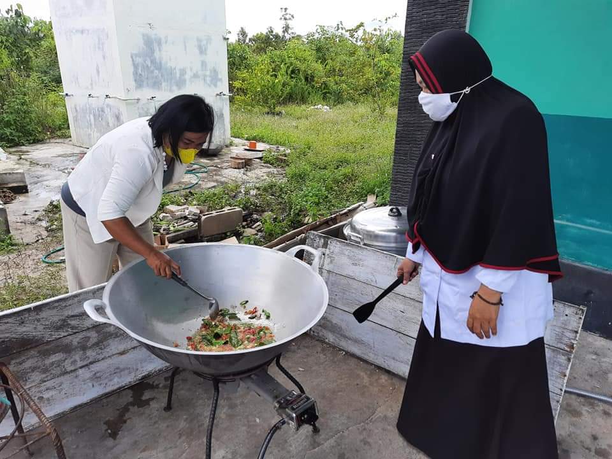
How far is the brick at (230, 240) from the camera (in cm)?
396.3
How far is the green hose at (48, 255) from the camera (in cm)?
433.6
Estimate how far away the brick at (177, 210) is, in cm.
524.2
